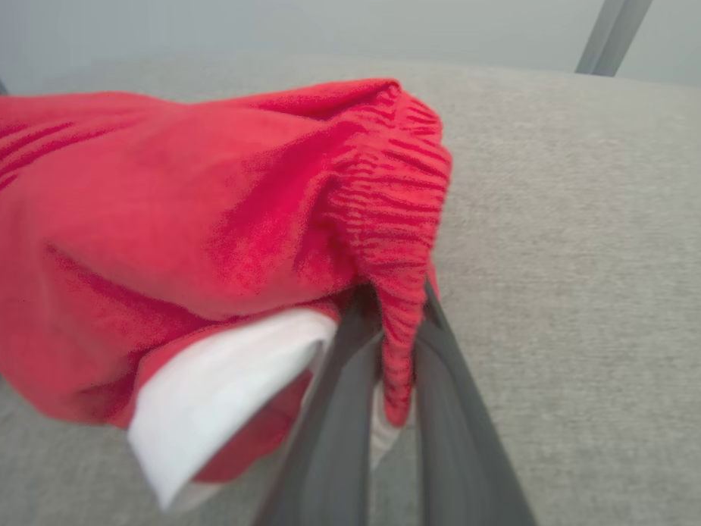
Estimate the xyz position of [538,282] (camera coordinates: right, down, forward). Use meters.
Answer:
(0.074, 0.008, 0.140)

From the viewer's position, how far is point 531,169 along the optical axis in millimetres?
184

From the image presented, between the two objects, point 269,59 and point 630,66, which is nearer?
point 269,59

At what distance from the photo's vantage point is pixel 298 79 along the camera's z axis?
0.252m

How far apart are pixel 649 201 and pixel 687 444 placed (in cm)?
11.6

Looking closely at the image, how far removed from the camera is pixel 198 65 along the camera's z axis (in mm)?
277

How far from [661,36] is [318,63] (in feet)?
1.902

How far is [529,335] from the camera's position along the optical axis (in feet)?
0.417

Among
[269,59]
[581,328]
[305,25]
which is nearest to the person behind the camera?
[581,328]

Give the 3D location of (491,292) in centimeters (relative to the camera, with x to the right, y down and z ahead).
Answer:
(5.4, 1.2, 13.8)

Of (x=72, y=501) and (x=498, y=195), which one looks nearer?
(x=72, y=501)

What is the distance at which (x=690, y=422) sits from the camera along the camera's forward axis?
0.107 m

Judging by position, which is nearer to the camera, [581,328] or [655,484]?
[655,484]

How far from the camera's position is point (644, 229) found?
0.156 metres

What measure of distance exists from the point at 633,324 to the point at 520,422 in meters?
0.061

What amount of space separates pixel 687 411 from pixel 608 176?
0.121 m

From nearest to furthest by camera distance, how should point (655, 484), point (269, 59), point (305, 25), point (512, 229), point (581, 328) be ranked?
1. point (655, 484)
2. point (581, 328)
3. point (512, 229)
4. point (269, 59)
5. point (305, 25)

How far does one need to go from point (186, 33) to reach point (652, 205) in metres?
0.608

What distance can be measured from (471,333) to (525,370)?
21mm

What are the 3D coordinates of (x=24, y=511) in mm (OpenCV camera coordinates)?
(-90, 68, 103)

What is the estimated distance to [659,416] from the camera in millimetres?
109

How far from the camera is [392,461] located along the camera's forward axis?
10.5cm

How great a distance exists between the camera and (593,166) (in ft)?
0.607
